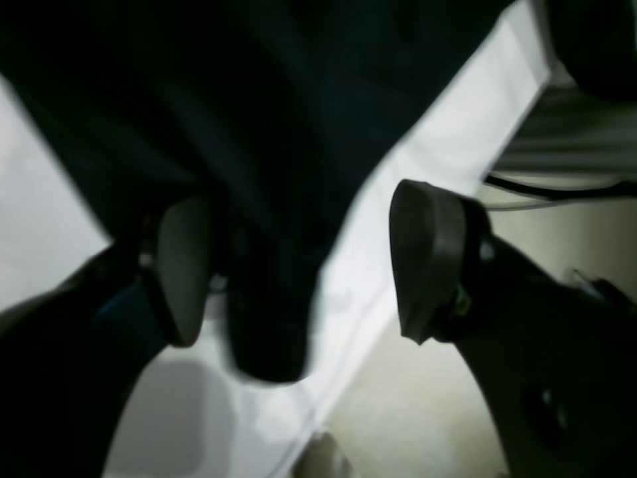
which one is more distant the spot at pixel <521, 94> or the spot at pixel <145, 400>

the spot at pixel <521, 94>

Is the spot at pixel <606, 124> nearer the camera than the spot at pixel <193, 435>, or is it the reverse?

the spot at pixel <193, 435>

The spot at pixel <187, 370> — depth?

23.5cm

So how far away from us is the spot at pixel <533, 79> in this picture?

29.0cm

How far off is the spot at pixel <190, 383> from whoever took this picture?

23.8cm

How far would I have to move to get from the spot at pixel <187, 370> to the spot at pixel <606, 124> in a straight line?

36.8cm

